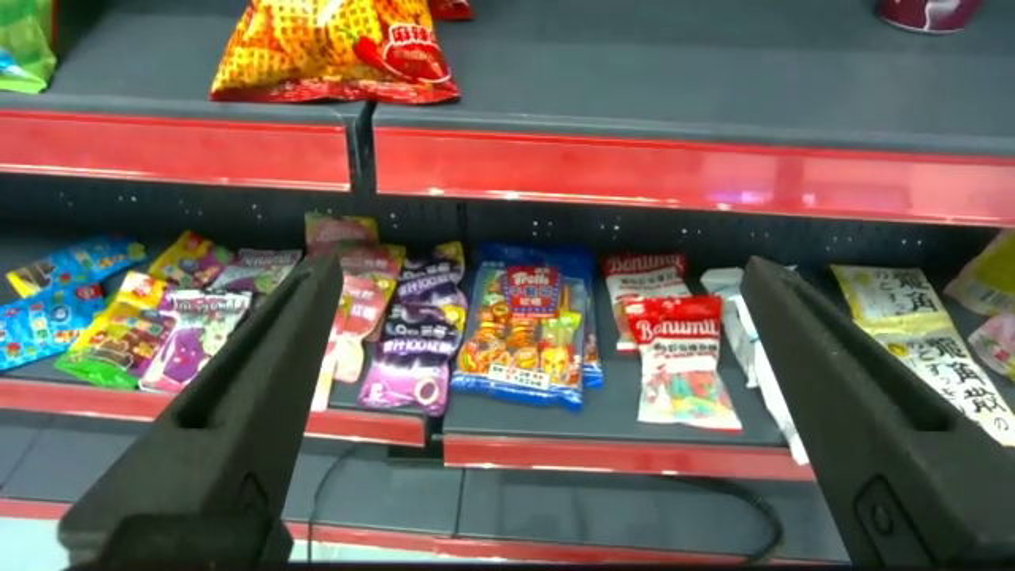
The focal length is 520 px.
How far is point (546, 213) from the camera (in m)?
0.655
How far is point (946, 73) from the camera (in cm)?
32.1
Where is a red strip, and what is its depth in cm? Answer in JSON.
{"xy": [746, 462], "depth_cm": 54.6}
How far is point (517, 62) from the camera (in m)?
0.327
